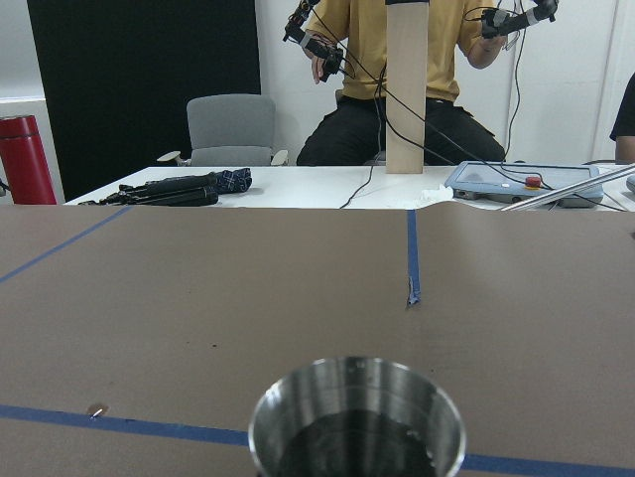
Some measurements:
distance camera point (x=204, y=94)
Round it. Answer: 2.3 m
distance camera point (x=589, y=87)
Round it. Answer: 2.2 m
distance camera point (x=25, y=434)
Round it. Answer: 0.3 m
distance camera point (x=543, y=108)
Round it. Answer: 2.3 m
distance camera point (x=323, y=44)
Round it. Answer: 1.3 m
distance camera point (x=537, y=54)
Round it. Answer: 2.2 m
